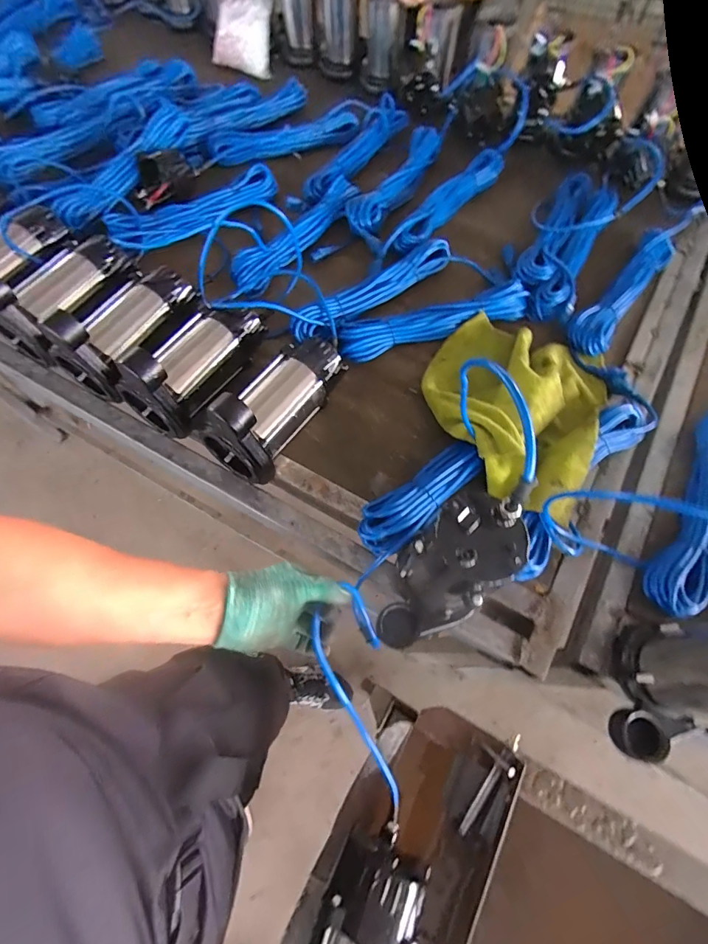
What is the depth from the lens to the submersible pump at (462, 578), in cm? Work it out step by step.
Edges: (519, 500), (380, 641)
Real size parallel to the image plane ≈ 22.3 cm
Apparent size = √((519 − 380)² + (641 − 500)²) = 198 px
Focal length ≈ 420 px
Depth = focal length × real size / apparent size = 420 × 22.3 / 198 = 47.3 cm
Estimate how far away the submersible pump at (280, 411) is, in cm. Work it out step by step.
Edges: (324, 340), (233, 473)
Real size parallel to the image plane ≈ 24.0 cm
Apparent size = √((324 − 233)² + (473 − 340)²) = 161 px
Depth = focal length × real size / apparent size = 420 × 24.0 / 161 = 62.6 cm
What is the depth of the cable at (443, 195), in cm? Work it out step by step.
Edges: (385, 253), (503, 153)
Real size parallel to the image plane ≈ 31.9 cm
Apparent size = √((503 − 385)² + (253 − 153)²) = 155 px
Depth = focal length × real size / apparent size = 420 × 31.9 / 155 = 86.4 cm
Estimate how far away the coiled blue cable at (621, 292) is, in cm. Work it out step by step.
Edges: (662, 230), (577, 353)
Real size parallel to the image plane ≈ 28.7 cm
Apparent size = √((662 − 577)² + (353 − 230)²) = 150 px
Depth = focal length × real size / apparent size = 420 × 28.7 / 150 = 80.4 cm
